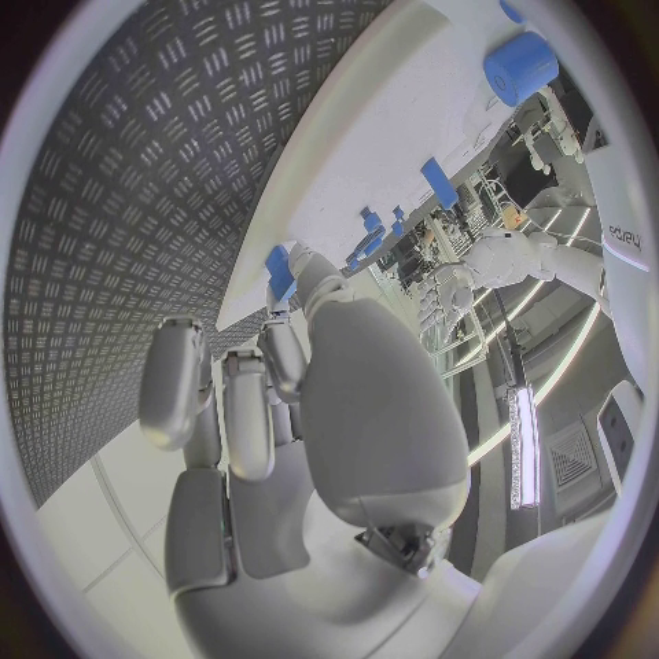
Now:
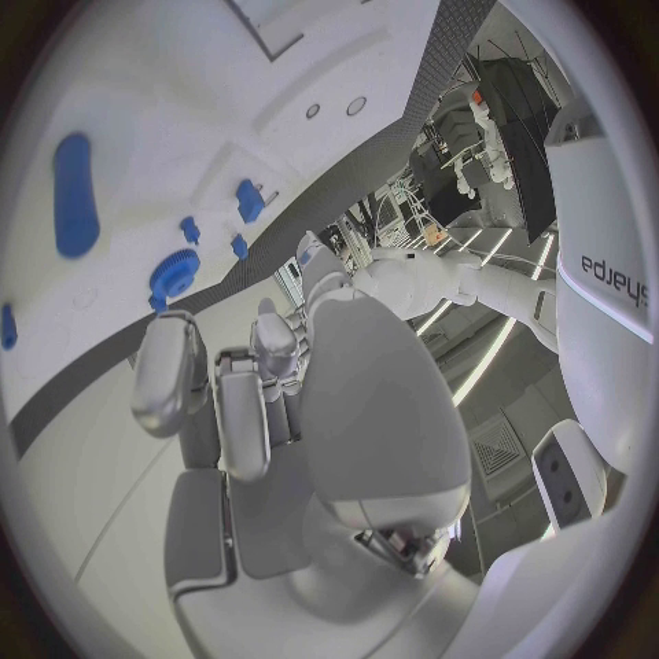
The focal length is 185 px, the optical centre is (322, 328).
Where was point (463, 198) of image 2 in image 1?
[539, 175]
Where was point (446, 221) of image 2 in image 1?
[525, 201]
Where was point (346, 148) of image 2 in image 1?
[464, 164]
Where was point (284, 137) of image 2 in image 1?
[447, 165]
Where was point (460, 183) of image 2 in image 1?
[533, 158]
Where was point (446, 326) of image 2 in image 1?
[531, 320]
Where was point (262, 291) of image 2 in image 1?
[357, 279]
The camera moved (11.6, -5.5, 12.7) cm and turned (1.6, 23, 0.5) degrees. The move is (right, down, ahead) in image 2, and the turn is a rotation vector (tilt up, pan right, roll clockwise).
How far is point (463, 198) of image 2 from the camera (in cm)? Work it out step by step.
In image 1: (539, 175)
Lens distortion: too large to triangulate
Depth ≈ 209.7 cm
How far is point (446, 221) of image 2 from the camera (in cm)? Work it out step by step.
In image 1: (525, 201)
Lens distortion: too large to triangulate
Depth ≈ 225.8 cm
